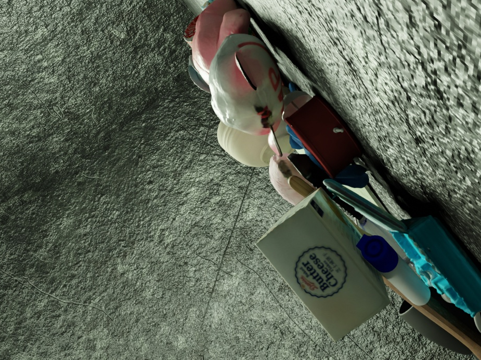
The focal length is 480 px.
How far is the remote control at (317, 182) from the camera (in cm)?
62.9
